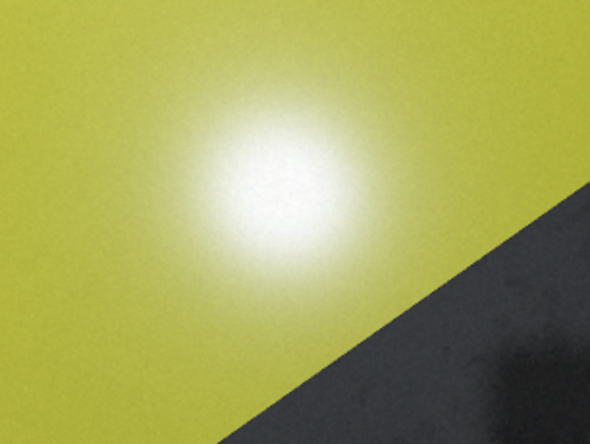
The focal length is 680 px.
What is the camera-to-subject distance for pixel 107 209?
0.746 feet

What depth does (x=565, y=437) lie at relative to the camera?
0.197m

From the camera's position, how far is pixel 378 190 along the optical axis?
0.702ft

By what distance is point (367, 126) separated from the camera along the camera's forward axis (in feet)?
0.710

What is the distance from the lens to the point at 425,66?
215 mm

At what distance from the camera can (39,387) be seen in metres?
0.226
